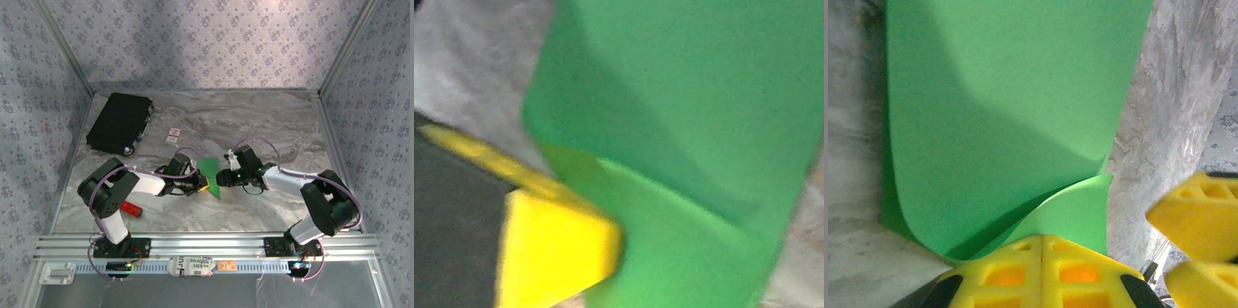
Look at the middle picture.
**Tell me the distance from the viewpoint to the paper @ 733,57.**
around 4.8 in

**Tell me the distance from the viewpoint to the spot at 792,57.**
around 4.4 in

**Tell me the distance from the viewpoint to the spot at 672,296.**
around 5.2 in

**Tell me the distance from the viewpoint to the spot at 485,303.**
around 4.6 in

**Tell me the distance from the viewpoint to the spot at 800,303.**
around 4.3 in

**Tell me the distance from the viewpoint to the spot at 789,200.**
around 4.4 in

